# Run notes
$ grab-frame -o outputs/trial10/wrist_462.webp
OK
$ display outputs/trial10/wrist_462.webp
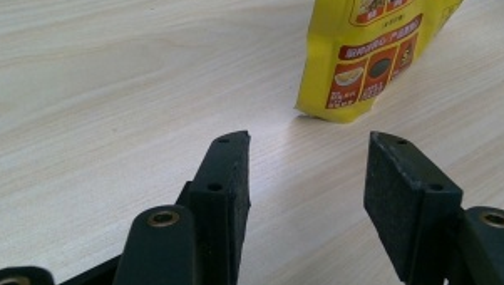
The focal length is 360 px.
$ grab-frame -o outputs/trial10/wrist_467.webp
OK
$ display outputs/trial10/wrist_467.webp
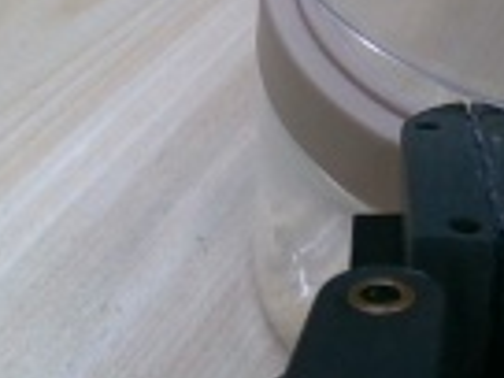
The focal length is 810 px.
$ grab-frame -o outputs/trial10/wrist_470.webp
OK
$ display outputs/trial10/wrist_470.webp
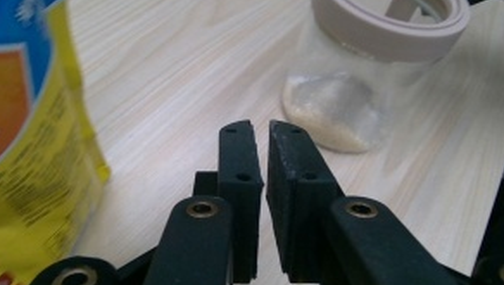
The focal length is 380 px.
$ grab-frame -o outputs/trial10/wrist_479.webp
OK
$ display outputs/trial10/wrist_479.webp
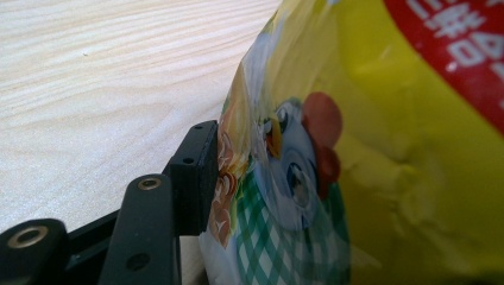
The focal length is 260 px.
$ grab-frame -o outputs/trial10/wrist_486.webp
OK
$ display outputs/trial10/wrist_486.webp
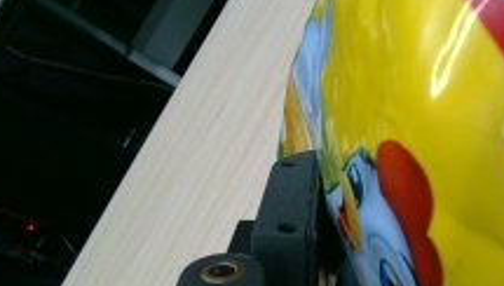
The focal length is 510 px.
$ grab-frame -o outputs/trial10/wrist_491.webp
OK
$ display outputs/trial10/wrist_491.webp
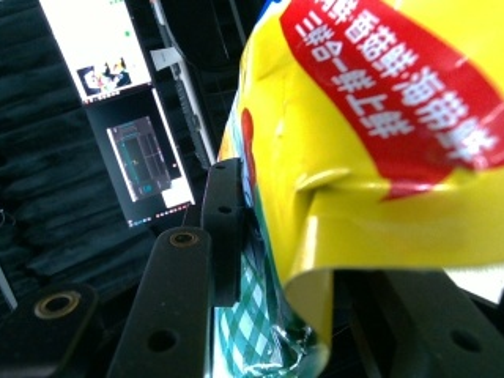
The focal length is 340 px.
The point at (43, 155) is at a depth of 2082 mm.
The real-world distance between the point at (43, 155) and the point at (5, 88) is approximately 438 mm.
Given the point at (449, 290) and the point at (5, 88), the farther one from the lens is the point at (5, 88).
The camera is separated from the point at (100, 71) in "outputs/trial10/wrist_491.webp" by 1629 mm.
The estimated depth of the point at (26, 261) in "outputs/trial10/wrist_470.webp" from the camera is 134 mm.
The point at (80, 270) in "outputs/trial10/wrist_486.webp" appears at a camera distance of 504 mm.
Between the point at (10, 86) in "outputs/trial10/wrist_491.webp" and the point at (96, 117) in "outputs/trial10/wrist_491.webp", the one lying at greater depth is the point at (10, 86) in "outputs/trial10/wrist_491.webp".
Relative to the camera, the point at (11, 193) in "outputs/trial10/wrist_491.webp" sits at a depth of 2092 mm.
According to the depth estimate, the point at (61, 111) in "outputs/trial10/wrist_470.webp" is 124 mm from the camera.
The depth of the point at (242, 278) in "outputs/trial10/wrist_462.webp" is 139 mm.
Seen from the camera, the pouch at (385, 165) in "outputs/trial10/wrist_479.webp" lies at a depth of 42 mm.
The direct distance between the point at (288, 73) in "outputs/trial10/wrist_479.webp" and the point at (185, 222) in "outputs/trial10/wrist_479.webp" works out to 54 mm.
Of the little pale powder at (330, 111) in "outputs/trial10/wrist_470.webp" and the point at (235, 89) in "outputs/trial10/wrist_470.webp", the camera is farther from the point at (235, 89) in "outputs/trial10/wrist_470.webp".
